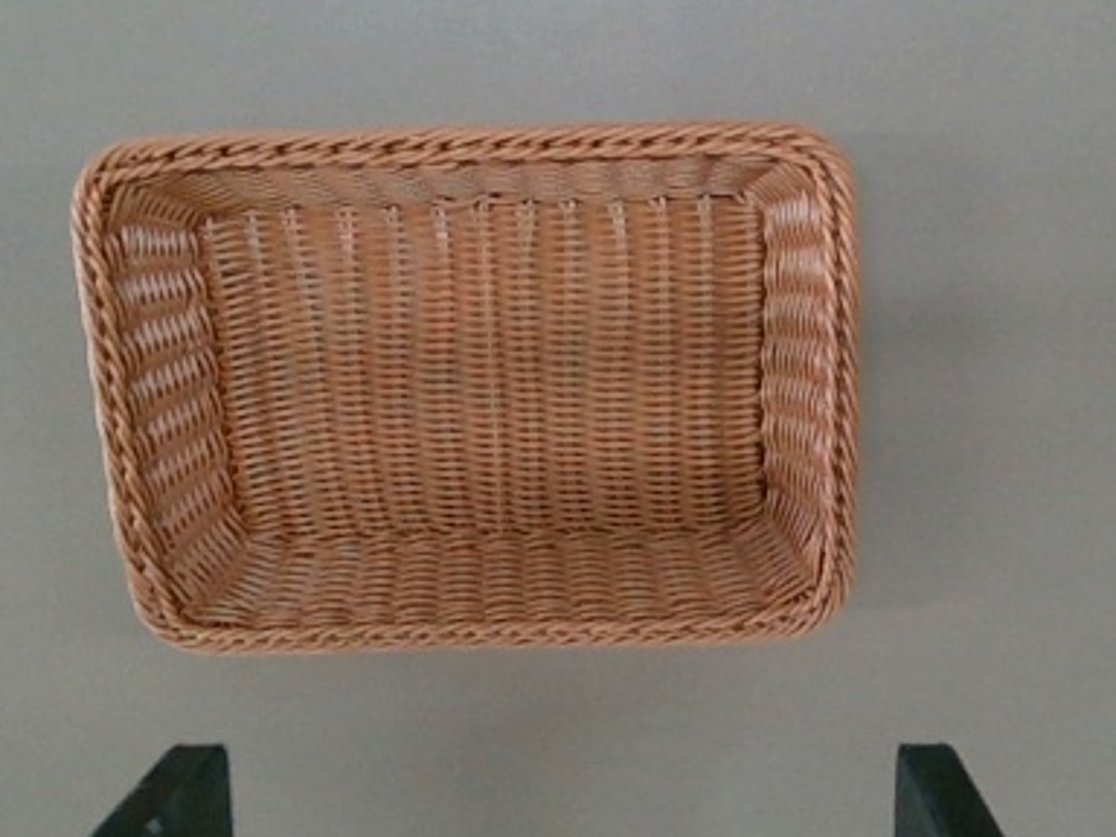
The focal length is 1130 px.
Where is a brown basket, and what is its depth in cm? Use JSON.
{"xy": [449, 387], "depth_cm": 56.6}
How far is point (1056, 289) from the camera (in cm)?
56.0
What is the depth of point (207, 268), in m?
0.550
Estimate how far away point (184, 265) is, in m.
0.540
